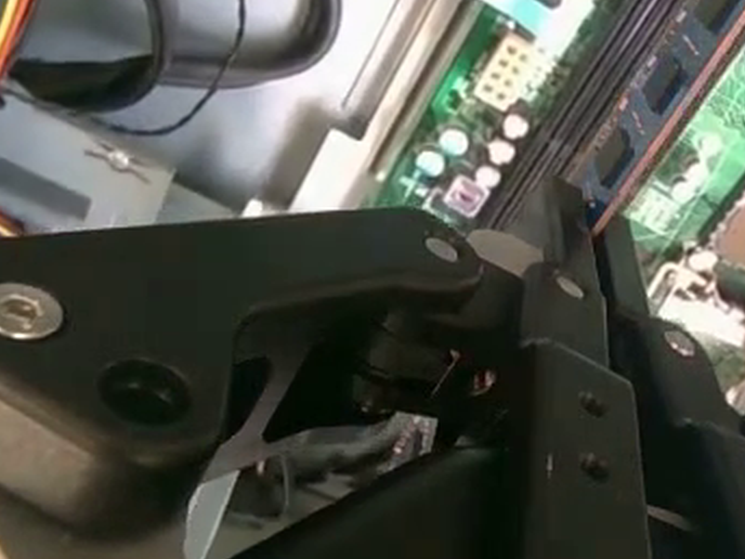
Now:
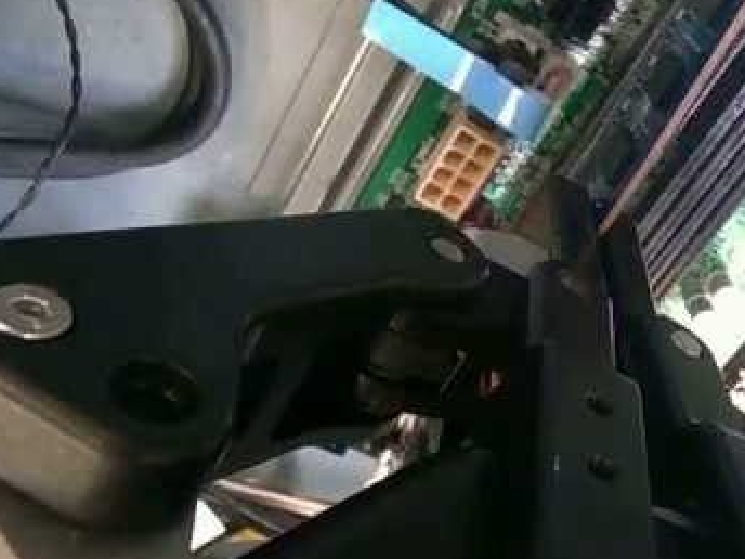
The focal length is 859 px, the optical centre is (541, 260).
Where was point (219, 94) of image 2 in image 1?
[333, 22]
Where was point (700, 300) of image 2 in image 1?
[679, 177]
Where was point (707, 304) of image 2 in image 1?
[683, 179]
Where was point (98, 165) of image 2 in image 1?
[245, 78]
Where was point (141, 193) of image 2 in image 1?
[269, 102]
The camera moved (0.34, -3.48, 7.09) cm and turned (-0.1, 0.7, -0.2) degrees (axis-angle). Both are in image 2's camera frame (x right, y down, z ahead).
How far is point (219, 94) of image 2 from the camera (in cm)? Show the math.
In image 1: (333, 22)
Lens distortion: small
Without the rotation = (333, 22) rotated by (0.1, -0.7, 0.2) degrees = (323, 19)
Disparity in x = 323 - 219 = 104 px
Pixels from centre = 323 - 541 = -218 px
Depth = (focal length * move right - pixels from centre * move ahead) / disparity = (859 * 0.34 - (-218) * 7.09) / 104 = (292.06 - (-1545.62)) / 104 = 1837.68 / 104 = 17.7 cm
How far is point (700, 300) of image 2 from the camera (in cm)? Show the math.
In image 1: (679, 177)
Lens distortion: small
Without the rotation = (679, 177) rotated by (0.1, -0.7, 0.2) degrees = (669, 176)
Disparity in y = 176 - 300 = -124 px
Pixels from centre = 176 - 260 = -84 px
Depth = (focal length * move down - pixels from centre * move ahead) / disparity = (859 * (-3.48) - (-84) * 7.09) / (-124) = (-2989.32 - (-595.56)) / (-124) = -2393.76 / (-124) = 19.3 cm
